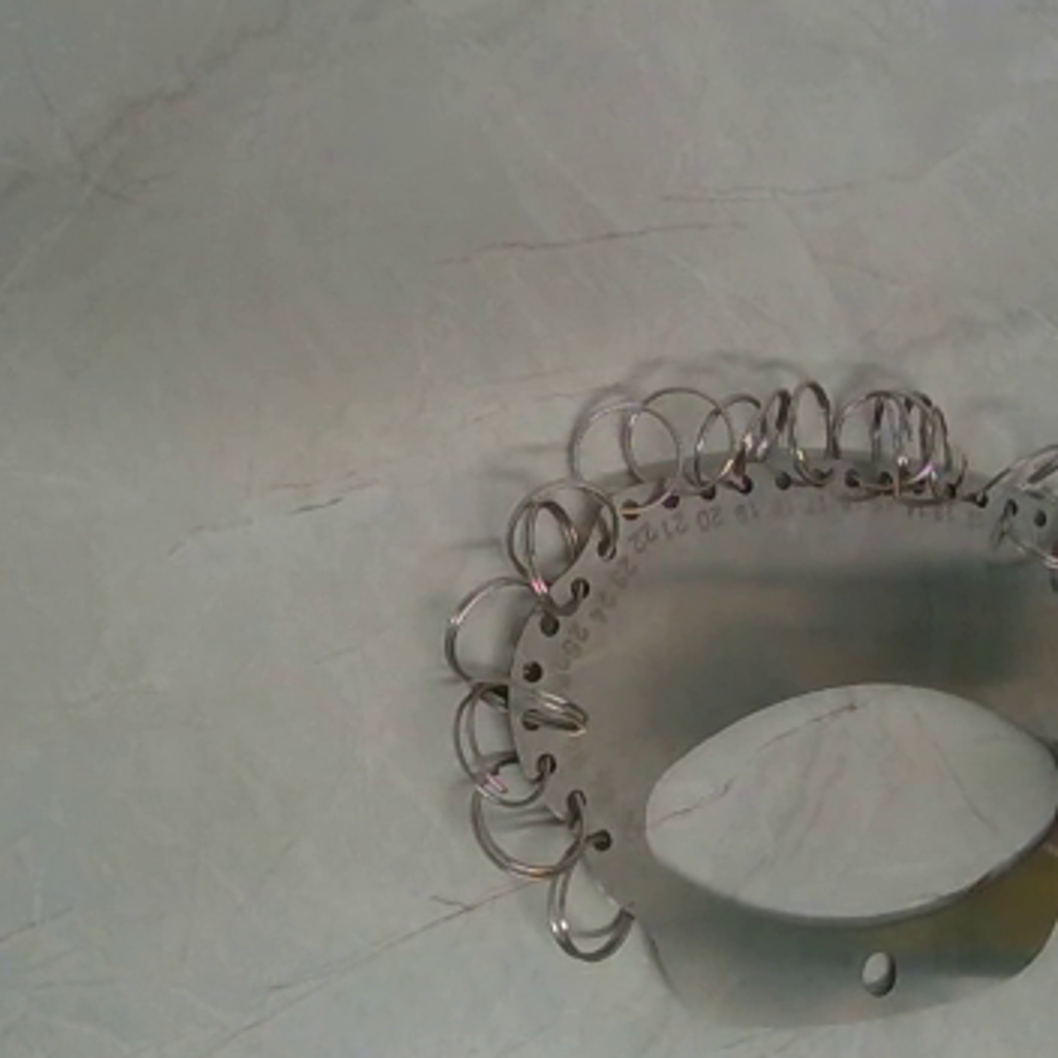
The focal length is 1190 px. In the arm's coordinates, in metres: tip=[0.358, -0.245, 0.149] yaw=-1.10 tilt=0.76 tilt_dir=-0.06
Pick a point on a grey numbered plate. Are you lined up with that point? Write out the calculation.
Grey numbered plate: at (734, 599)
Where the gripper would land if lowered straight down: (233, 776)
Gap right in the picture ≈ 0.103 m
Gap up in the picture ≈ 0.033 m
Picture right, in the arm's axes = (cos(yaw), sin(yaw)) = (cos(-1.10), sin(-1.10)) = (0.454, -0.891)
Picture up, in the arm's axes = (-sin(yaw), cos(yaw)) = (0.891, 0.454)
Move = gap right × picture right + gap up × picture up = 0.103 × (0.454, -0.891) + 0.033 × (0.891, 0.454) = (0.076, -0.077) m
New position = tip + move = (0.358, -0.245) + (0.076, -0.077) = (0.434, -0.322) m
Length of the move = √(0.076² + (-0.077)²) = 0.108 m
Lined up (within 0.02 m)? 0.108 ≥ 0.02, so no
